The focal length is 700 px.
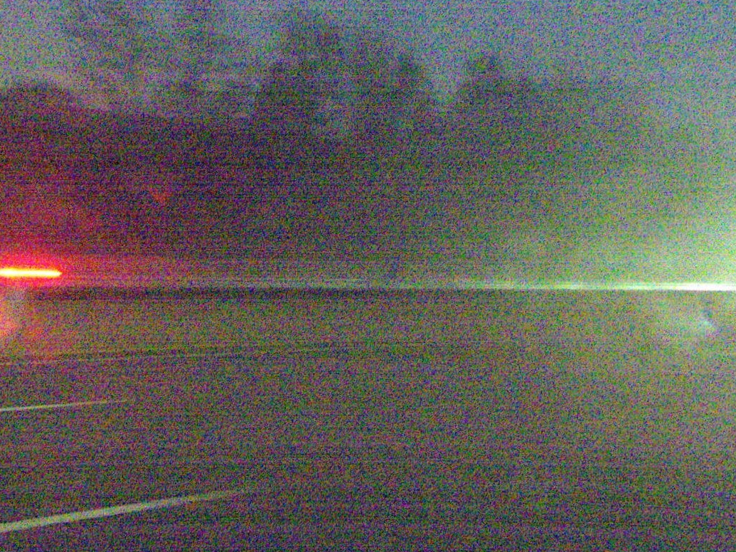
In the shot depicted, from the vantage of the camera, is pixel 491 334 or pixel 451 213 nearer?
pixel 491 334

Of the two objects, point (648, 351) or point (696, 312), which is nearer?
point (648, 351)

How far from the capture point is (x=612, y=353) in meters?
13.3

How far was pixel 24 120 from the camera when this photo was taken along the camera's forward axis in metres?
42.5

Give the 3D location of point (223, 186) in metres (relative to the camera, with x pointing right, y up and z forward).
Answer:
(-9.72, 5.80, 46.31)

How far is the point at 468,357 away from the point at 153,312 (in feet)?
19.8

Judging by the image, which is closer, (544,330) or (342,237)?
(544,330)

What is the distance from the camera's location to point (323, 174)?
55235mm

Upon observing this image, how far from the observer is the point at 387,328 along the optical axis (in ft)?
53.5

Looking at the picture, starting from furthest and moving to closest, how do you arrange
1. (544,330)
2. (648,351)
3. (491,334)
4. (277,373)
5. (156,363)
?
1. (544,330)
2. (491,334)
3. (648,351)
4. (156,363)
5. (277,373)

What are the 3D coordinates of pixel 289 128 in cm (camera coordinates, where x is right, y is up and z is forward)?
(-585, 1042, 5101)

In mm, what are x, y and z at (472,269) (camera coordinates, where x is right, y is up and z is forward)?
(7321, 434, 50256)

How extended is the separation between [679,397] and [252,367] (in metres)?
5.72

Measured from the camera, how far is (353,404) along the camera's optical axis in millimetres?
7865

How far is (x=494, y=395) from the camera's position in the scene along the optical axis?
8712 millimetres

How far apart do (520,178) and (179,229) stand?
122 ft

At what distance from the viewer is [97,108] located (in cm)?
4845

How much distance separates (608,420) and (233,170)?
1668 inches

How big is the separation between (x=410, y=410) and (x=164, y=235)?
117ft

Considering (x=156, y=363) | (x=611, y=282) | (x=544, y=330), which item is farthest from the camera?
(x=611, y=282)

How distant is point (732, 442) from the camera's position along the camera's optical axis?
21.2ft

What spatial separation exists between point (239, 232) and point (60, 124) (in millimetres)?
13949

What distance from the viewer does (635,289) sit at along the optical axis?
24412 mm
